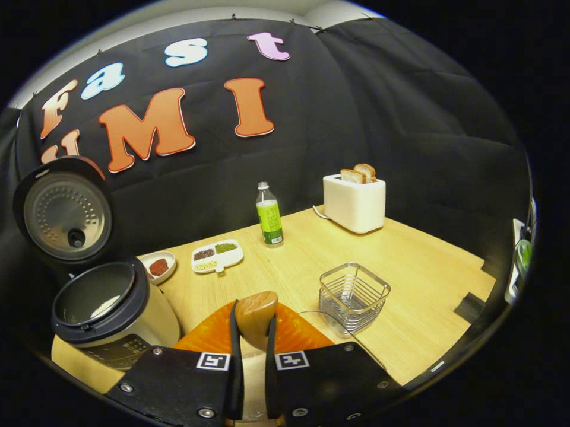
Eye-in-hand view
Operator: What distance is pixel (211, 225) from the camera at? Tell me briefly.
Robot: Maybe 728 mm.
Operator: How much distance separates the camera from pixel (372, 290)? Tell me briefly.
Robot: Somewhere near 315 mm.
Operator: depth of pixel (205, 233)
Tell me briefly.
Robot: It's about 729 mm away.
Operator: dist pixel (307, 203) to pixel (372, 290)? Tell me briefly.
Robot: It comes to 610 mm.
